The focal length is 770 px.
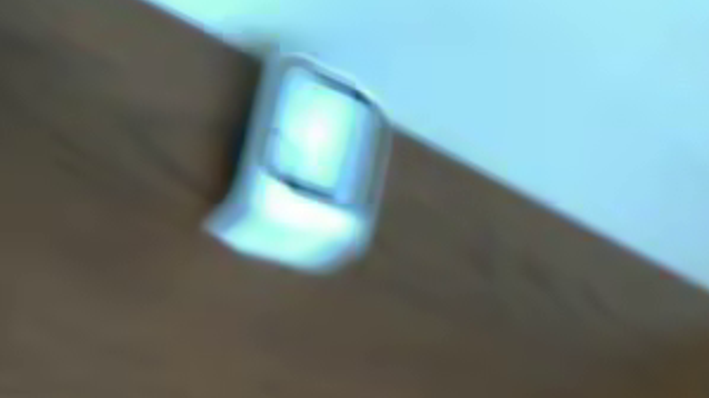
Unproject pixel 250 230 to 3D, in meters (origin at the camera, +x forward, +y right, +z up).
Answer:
(0.511, -0.069, -0.021)

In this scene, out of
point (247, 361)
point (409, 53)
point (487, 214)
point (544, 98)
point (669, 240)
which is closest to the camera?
point (247, 361)

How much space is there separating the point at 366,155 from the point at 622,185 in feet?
1.134

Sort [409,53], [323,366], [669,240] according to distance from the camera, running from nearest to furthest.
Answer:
1. [323,366]
2. [409,53]
3. [669,240]

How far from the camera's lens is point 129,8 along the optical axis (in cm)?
55.5

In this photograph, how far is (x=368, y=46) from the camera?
0.594 m

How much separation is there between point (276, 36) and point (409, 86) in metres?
0.121

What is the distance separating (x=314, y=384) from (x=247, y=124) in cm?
20.0

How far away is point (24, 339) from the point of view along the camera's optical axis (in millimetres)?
432

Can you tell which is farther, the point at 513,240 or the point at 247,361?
the point at 513,240

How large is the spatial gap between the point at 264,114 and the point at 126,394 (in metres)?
0.198

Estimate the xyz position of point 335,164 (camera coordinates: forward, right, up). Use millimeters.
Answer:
(536, -13, 24)

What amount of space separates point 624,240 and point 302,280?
47.0cm

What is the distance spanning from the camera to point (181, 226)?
20.58 inches

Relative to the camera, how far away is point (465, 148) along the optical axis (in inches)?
28.36

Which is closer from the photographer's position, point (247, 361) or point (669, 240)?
point (247, 361)

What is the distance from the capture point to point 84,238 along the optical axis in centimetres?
47.4

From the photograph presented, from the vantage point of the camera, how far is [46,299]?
44.7 centimetres

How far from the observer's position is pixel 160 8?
57.2 centimetres

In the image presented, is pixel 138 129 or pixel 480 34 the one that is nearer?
pixel 138 129

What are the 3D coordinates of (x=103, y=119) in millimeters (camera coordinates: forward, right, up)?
(510, -166, 53)

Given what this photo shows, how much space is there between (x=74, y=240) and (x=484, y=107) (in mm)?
356

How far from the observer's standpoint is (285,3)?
554mm
